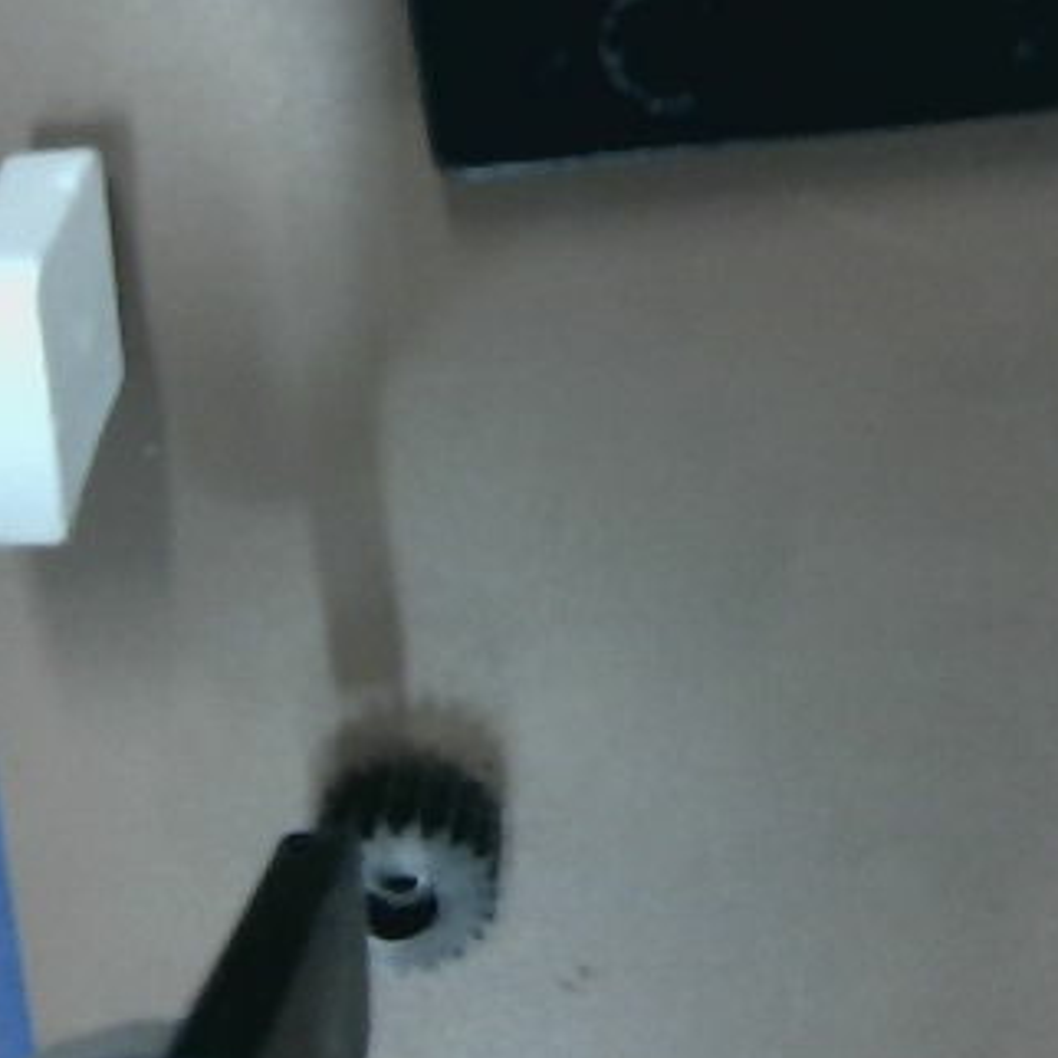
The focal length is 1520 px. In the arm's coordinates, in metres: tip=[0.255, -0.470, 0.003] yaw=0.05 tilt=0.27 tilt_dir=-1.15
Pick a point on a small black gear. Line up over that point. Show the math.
Small black gear: at (418, 816)
Where the gripper would land: (784, 782)
Error right in the image ≈ -0.041 m
Error up in the image ≈ 0.004 m
Image right, in the arm's axes = (cos(yaw), sin(yaw)) = (cos(0.05), sin(0.05)) = (0.999, 0.050)
Image up, in the arm's axes = (-sin(yaw), cos(yaw)) = (-0.050, 0.999)
Move = error right * image right + error up * image up = -0.041 * (0.999, 0.050) + 0.004 * (-0.050, 0.999) = (-0.041, 0.002) m
Target = tip + move = (0.255, -0.470) + (-0.041, 0.002) = (0.214, -0.468) m
Distance to move = sqrt((-0.041)^2 + 0.002^2) = 0.041 m
Lined up already (within 0.02 m)? 0.041 >= 0.02, so no
